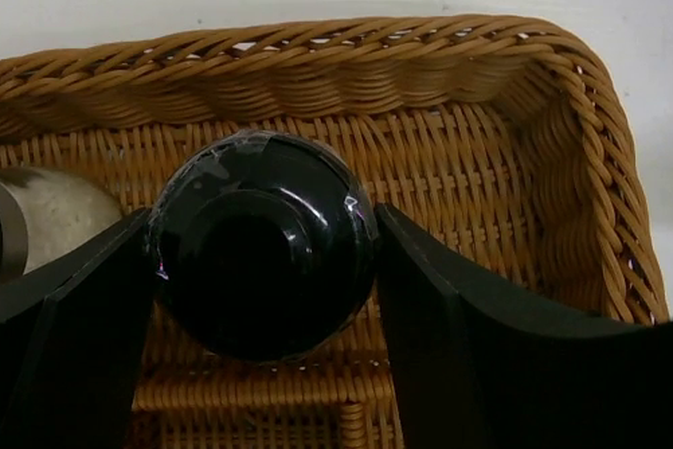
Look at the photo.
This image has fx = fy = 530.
- How much is the width of the black-capped bottle? No need to be exact.
- 6cm.
